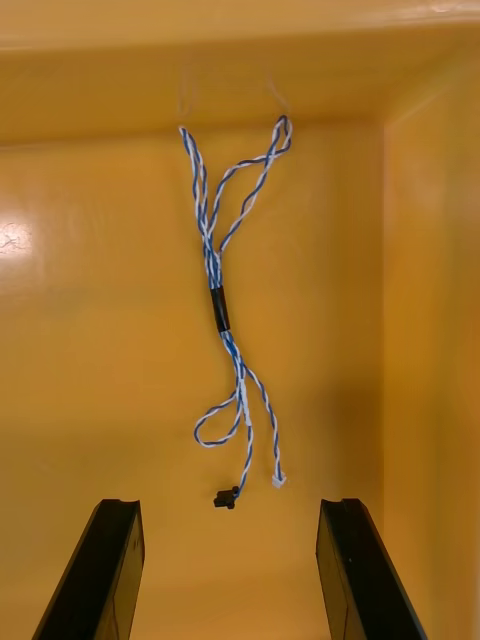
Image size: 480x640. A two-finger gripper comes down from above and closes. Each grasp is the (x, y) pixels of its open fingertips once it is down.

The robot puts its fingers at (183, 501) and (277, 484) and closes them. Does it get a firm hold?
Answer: No

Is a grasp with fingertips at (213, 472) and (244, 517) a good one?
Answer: Yes

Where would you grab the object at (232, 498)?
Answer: [[205, 457], [244, 534]]

